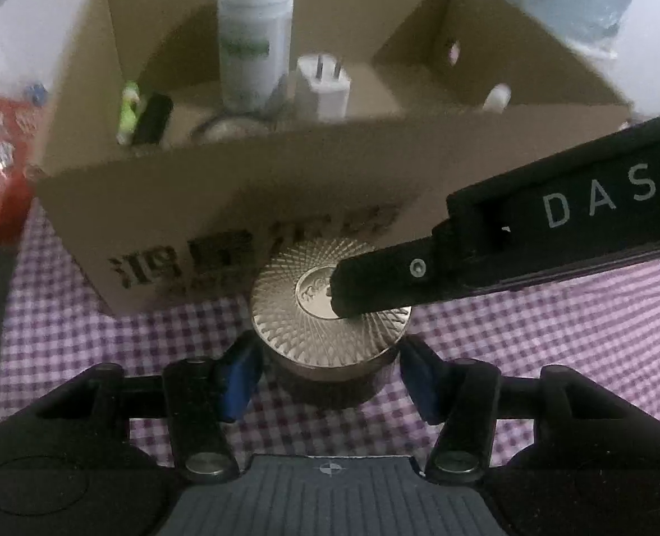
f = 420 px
distance from camera to point (566, 108)? Round it. Tell me briefly. -> Point (566, 108) lies at roughly 17 cm from the camera.
How far is point (606, 416) from where the picture was taken? Round it. Tell me briefly. -> The camera sees point (606, 416) at a depth of 7 cm.
How far off is point (410, 97) from whoever took this picture? Round it. Tell me briefly. -> The depth of point (410, 97) is 34 cm.
